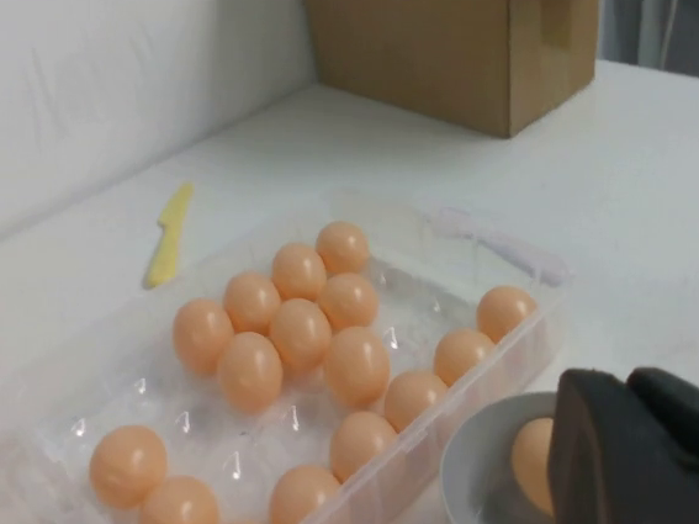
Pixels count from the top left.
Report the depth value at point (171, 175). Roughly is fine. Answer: Roughly 79 cm.
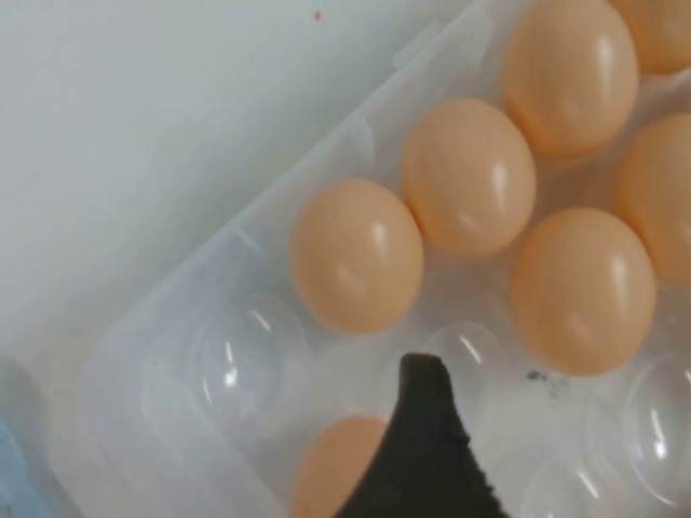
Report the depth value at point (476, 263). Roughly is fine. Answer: Roughly 23 cm.
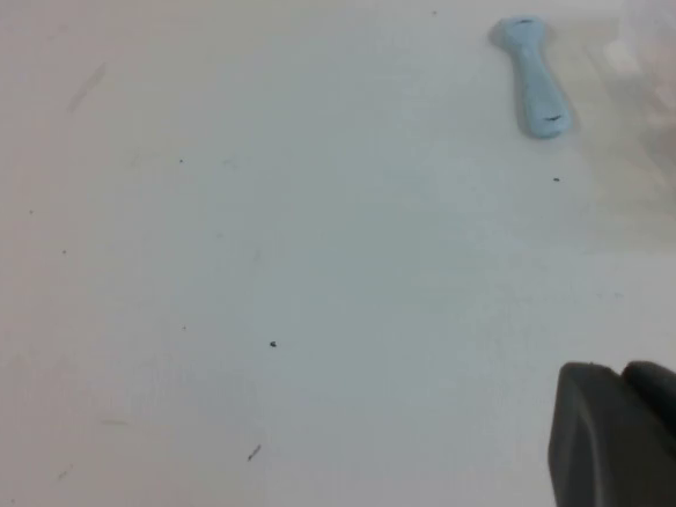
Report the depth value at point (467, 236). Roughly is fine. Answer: Roughly 33 cm.
